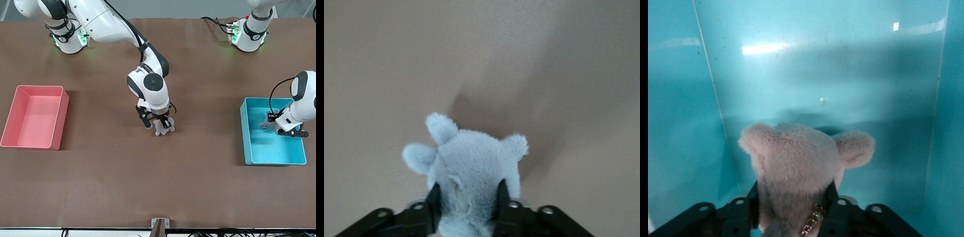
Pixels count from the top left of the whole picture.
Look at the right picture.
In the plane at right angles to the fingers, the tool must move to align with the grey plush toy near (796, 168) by 0.3 centimeters right and 3.0 centimeters up.
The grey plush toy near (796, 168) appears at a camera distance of 13.7 centimeters.
